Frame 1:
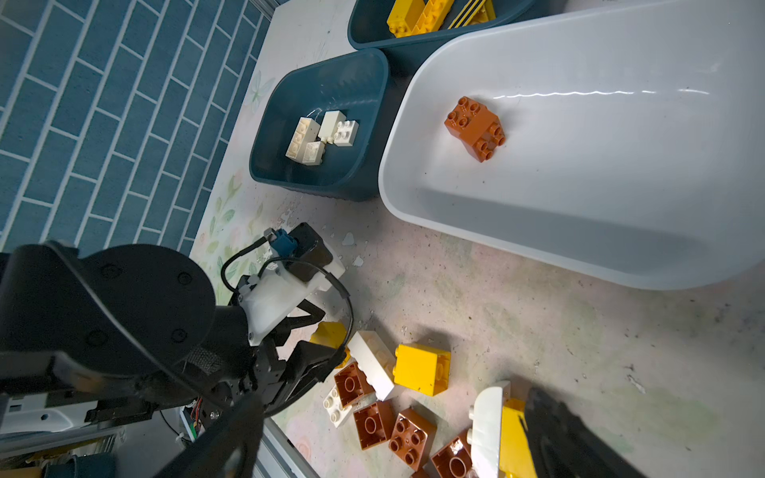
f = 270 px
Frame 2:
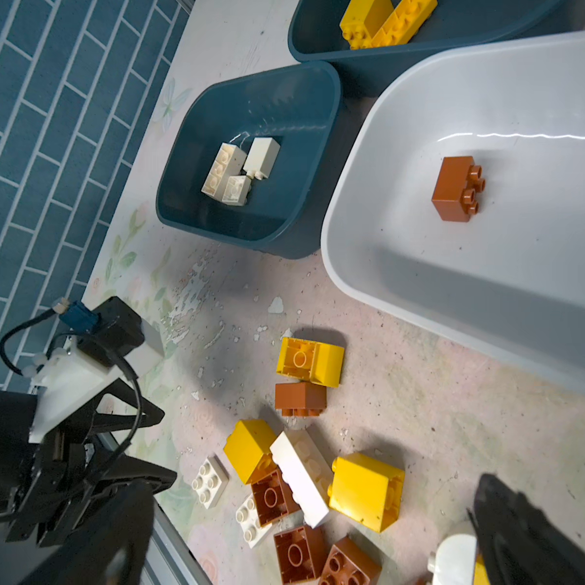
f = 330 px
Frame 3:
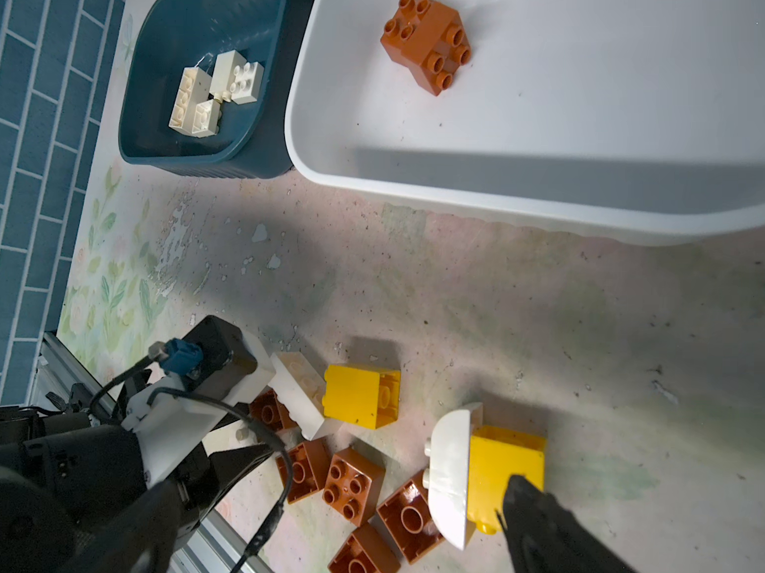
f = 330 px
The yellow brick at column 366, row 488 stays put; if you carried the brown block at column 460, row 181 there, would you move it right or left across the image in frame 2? left
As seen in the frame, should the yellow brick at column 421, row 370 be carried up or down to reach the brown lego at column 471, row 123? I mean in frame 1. up
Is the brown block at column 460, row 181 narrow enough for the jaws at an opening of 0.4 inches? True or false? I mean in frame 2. false
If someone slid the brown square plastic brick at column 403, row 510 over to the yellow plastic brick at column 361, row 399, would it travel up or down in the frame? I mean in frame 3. up
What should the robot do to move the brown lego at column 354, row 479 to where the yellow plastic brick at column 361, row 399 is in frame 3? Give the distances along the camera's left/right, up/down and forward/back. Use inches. 0.2 inches right, 1.9 inches up and 0.3 inches back
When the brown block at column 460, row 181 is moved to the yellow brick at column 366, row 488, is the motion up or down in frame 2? down
